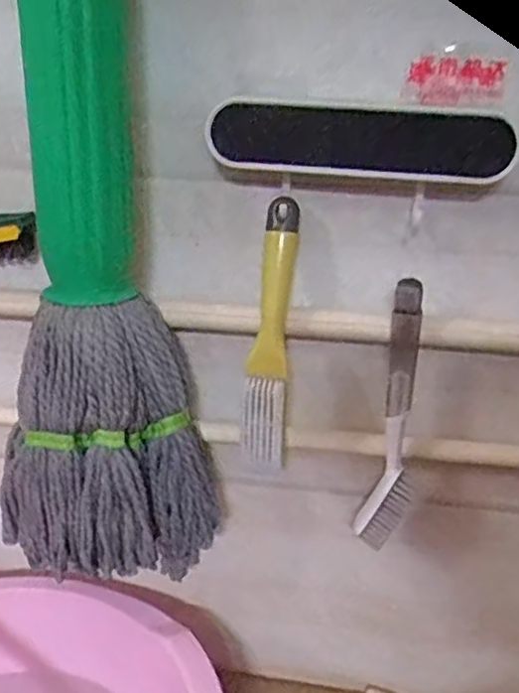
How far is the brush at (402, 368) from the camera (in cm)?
57.4
